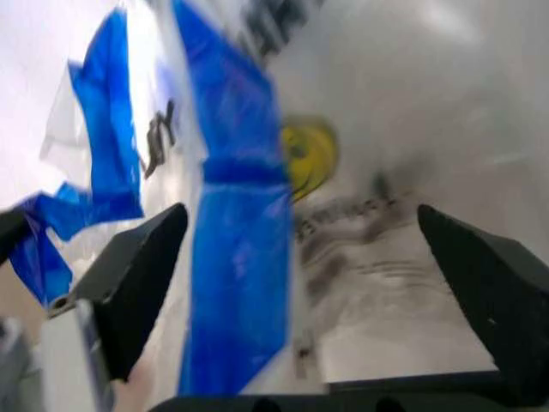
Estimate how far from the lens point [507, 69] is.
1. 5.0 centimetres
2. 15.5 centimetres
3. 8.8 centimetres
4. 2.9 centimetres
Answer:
2. 15.5 centimetres
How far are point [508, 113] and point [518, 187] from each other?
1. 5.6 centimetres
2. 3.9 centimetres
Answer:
2. 3.9 centimetres
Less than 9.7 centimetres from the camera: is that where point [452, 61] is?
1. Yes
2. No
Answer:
2. No
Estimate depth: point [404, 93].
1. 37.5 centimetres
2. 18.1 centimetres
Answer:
2. 18.1 centimetres
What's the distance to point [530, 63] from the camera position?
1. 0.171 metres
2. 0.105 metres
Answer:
1. 0.171 metres
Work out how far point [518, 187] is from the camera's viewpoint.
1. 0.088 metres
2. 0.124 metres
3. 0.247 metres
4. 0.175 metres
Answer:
4. 0.175 metres
